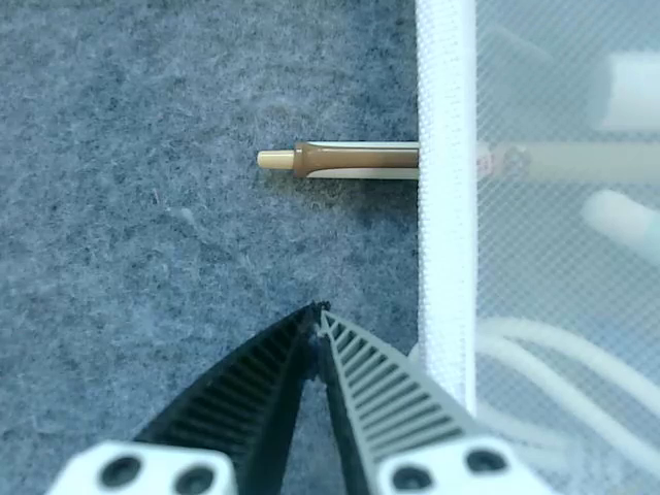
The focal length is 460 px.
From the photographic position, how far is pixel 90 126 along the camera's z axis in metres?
0.195

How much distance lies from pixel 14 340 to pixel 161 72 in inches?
4.96

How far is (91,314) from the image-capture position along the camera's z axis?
191 millimetres

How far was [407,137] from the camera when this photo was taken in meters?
0.181

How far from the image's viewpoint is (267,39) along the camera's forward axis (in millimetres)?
187

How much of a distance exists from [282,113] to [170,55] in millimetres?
54

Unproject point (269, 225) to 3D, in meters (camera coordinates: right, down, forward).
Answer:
(-0.025, -0.008, 0.186)

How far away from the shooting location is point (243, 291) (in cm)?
18.6

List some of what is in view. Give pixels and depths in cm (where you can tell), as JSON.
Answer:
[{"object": "pouch", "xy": [447, 206]}, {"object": "brown-capped pen", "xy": [340, 161], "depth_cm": 17.5}]

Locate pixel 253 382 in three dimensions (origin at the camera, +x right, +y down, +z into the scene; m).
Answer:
(-0.017, 0.029, 0.099)

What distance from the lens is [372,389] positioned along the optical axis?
0.311ft

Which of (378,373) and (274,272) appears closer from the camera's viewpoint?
(378,373)

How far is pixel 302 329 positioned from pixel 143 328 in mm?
95

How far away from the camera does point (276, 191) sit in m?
0.187

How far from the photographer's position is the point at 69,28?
0.660ft

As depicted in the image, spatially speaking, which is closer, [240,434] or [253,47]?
[240,434]

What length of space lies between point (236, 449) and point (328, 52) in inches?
6.00

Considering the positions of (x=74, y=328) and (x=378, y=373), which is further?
(x=74, y=328)
